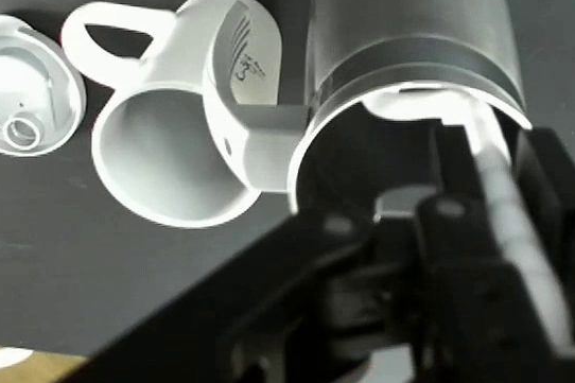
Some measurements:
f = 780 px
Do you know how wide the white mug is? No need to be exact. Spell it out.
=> ten centimetres
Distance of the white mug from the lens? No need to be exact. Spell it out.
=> forty-two centimetres
